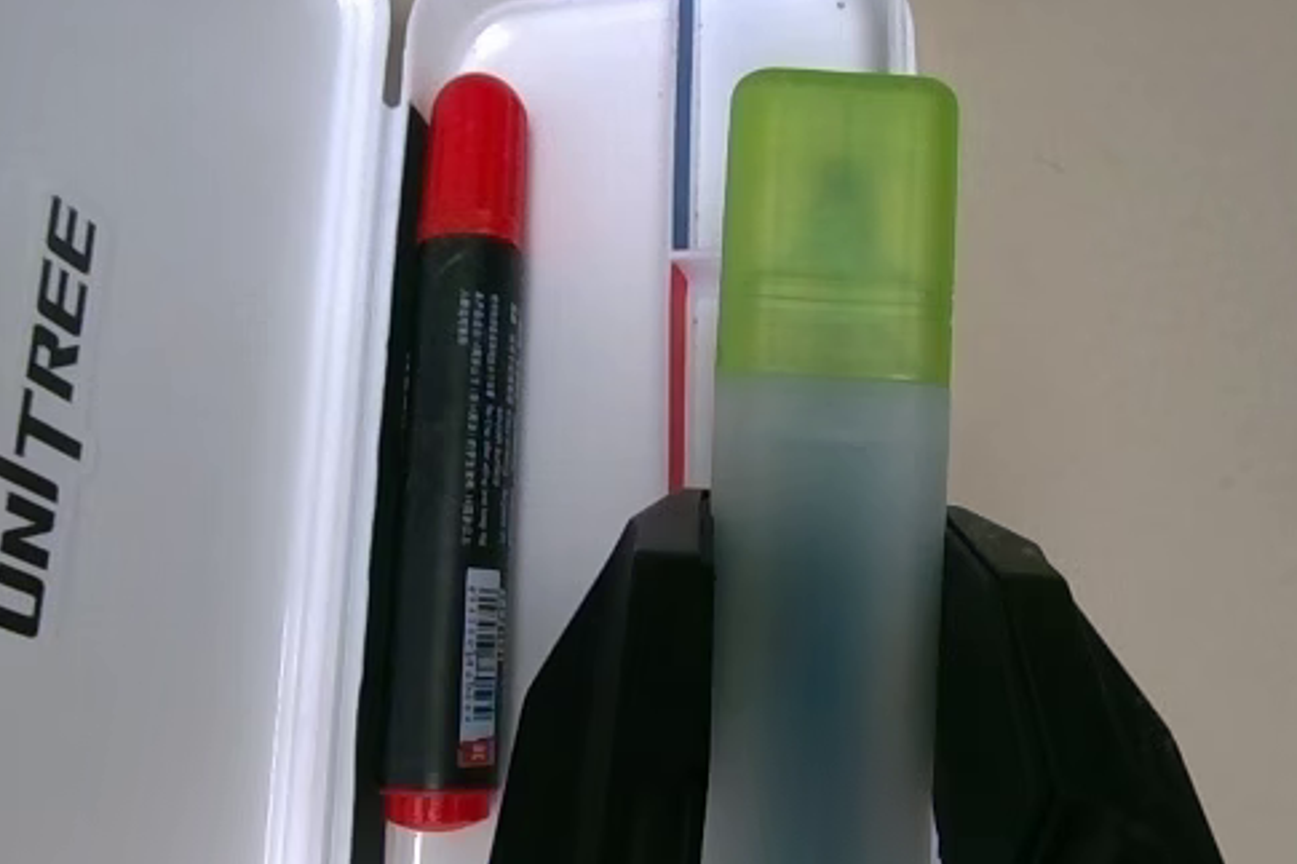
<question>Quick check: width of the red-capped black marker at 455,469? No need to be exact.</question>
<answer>16 mm.</answer>
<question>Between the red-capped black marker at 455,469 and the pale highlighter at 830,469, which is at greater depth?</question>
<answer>The red-capped black marker.</answer>
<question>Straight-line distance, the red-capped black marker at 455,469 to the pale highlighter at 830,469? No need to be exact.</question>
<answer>77 mm.</answer>
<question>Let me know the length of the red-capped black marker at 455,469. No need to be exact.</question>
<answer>124 mm.</answer>
